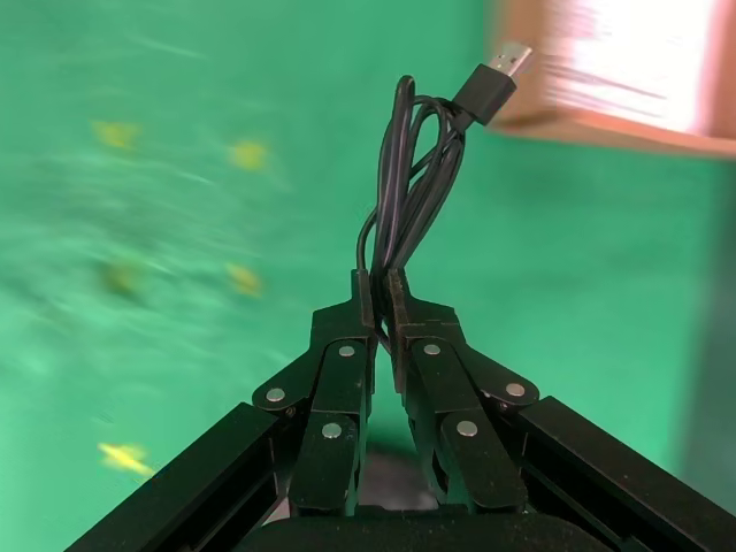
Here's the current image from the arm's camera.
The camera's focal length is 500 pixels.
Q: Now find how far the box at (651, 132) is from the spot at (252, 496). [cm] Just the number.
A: 32.3
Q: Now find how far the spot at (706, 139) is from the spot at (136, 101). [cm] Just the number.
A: 32.9
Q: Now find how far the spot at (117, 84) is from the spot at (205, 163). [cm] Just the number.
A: 4.6
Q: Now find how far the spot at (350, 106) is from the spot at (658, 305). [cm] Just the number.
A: 25.4
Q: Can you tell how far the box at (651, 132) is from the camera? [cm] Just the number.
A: 31.3
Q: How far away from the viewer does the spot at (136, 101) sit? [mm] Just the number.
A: 204
